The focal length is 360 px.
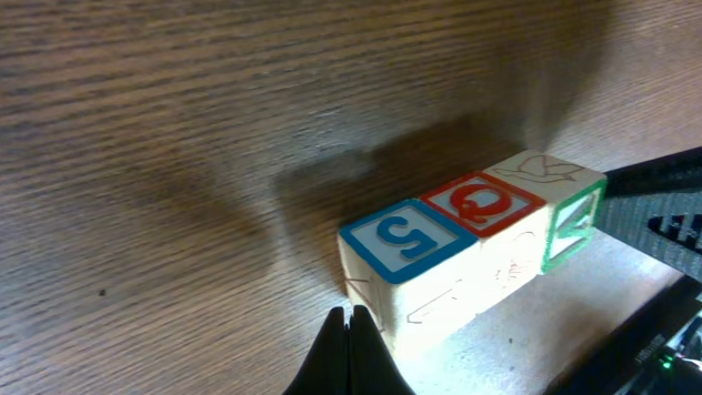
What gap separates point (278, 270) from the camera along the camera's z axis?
0.10m

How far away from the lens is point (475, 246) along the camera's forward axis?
0.316 feet

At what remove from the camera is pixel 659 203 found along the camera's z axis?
0.12m

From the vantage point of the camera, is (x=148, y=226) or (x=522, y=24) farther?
(x=522, y=24)

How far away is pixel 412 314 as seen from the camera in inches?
3.68

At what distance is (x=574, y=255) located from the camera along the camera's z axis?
20.8 centimetres

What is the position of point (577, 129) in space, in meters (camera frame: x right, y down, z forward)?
(0.100, -0.030, 0.157)

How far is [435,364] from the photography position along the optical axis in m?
0.17

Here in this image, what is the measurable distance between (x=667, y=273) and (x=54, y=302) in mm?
445

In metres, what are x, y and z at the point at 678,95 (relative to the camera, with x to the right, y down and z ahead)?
(0.181, -0.056, 0.198)

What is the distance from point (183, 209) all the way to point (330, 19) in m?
0.06

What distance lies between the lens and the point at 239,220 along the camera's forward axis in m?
0.09

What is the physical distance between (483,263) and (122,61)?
0.10 meters

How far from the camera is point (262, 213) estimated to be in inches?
3.74

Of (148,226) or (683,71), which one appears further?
(683,71)

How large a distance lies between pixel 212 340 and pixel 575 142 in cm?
16.6

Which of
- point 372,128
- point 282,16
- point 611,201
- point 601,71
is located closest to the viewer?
point 282,16

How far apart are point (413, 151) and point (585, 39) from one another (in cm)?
8.7

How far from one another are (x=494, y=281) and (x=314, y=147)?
0.07 m

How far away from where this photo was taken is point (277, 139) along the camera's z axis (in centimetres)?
8.9

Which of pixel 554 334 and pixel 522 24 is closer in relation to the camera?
pixel 522 24

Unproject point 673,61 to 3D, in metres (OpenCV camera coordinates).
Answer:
(0.162, -0.068, 0.179)

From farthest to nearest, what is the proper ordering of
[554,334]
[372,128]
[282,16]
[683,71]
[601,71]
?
[554,334]
[683,71]
[601,71]
[372,128]
[282,16]
